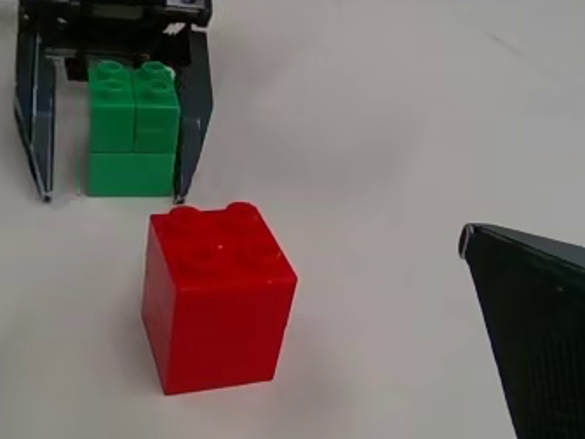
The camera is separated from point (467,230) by 10.7 centimetres.
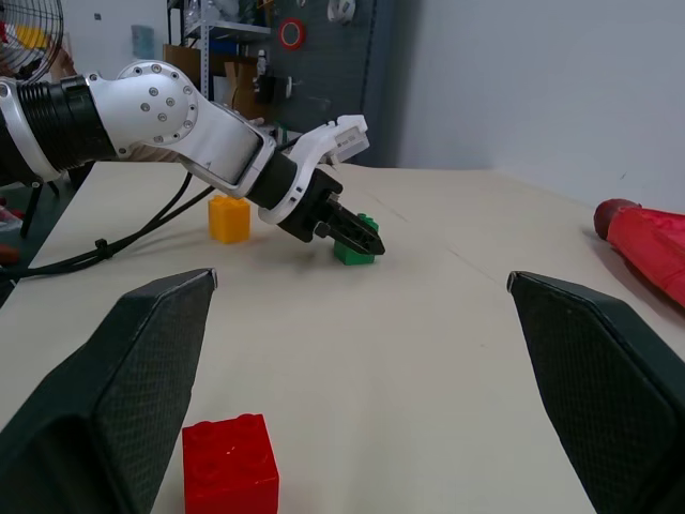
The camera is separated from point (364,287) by 36.1 centimetres.
